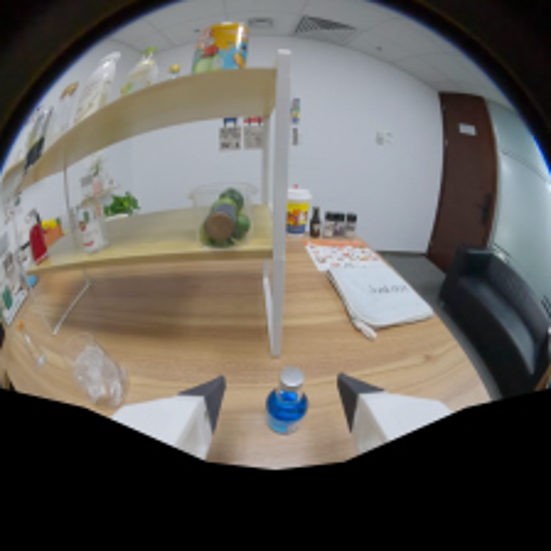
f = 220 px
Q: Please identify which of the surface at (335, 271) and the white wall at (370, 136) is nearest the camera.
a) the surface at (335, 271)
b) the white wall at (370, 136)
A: a) the surface at (335, 271)
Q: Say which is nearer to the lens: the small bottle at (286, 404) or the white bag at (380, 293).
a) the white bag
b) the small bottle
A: b) the small bottle
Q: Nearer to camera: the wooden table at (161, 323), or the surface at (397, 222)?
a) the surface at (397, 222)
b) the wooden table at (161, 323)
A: b) the wooden table at (161, 323)
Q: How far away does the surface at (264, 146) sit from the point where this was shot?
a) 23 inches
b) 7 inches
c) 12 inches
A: c) 12 inches
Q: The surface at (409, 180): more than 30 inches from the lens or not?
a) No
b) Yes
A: b) Yes
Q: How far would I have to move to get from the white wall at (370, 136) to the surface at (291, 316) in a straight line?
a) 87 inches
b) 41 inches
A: a) 87 inches
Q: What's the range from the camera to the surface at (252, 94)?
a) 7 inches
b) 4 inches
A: a) 7 inches
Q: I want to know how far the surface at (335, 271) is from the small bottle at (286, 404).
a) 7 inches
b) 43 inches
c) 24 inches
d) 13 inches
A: d) 13 inches
